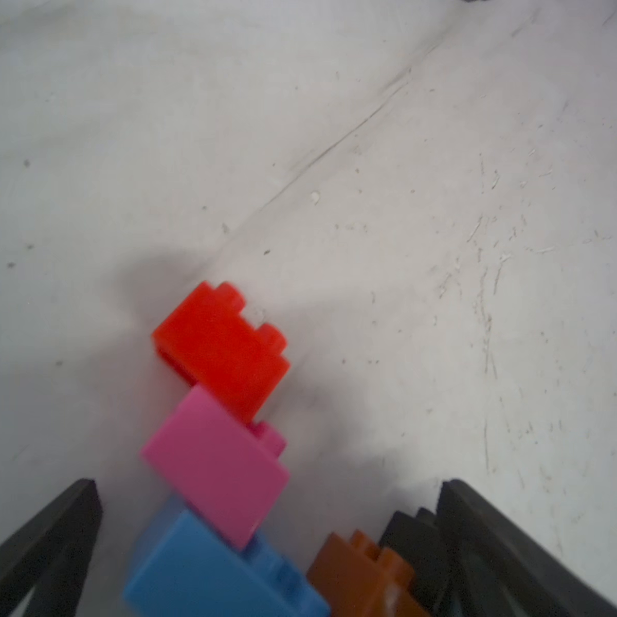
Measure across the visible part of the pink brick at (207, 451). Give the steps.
Physical span ≈ 3.2 cm
Opposite edges: (167, 418), (274, 505)
Span in pixels = √((274 − 167)² + (505 − 418)²) = 138 px
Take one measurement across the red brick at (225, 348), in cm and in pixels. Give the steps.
Physical span ≈ 3.3 cm
Opposite edges: (180, 304), (271, 393)
Span in pixels = √((271 − 180)² + (393 − 304)²) = 127 px
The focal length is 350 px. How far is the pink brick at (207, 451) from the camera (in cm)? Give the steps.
Depth = focal length × physical span ÷ span in pixels = 350 × 3.2 ÷ 138 = 8.1 cm
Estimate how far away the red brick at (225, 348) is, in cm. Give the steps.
Depth = focal length × physical span ÷ span in pixels = 350 × 3.3 ÷ 127 = 9.1 cm
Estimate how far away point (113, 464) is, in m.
0.102
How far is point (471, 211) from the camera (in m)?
0.167
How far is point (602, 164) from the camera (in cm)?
20.8
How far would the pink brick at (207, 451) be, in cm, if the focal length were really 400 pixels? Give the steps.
Depth = focal length × physical span ÷ span in pixels = 400 × 3.2 ÷ 138 = 9.3 cm
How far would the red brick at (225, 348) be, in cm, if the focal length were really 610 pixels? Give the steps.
Depth = focal length × physical span ÷ span in pixels = 610 × 3.3 ÷ 127 = 15.9 cm
